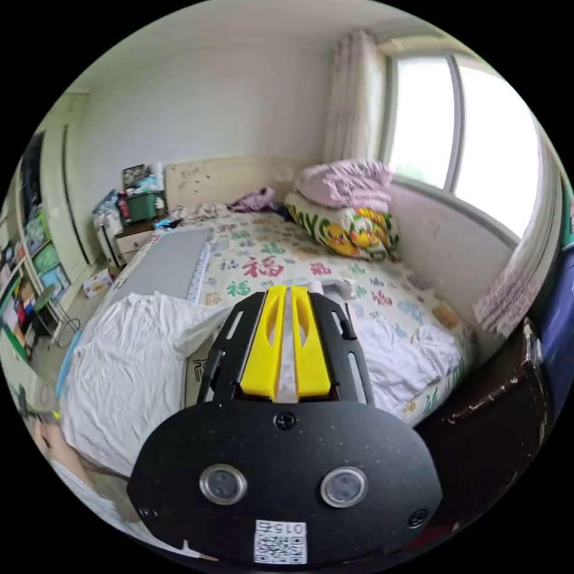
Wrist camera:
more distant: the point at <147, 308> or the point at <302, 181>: the point at <302, 181>
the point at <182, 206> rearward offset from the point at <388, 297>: 767 mm
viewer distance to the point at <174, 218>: 1511 mm
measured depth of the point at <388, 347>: 551 mm
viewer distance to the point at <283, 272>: 926 mm
